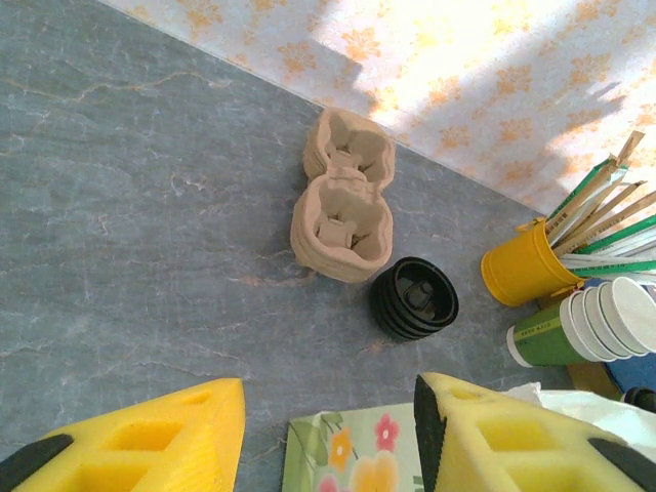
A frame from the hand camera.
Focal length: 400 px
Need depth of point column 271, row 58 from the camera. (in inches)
23.0in
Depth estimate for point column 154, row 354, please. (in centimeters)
36.6cm
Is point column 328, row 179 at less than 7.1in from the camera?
no
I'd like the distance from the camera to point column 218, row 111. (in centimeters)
52.0cm
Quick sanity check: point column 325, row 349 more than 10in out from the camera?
yes
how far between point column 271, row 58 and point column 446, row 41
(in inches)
9.7in
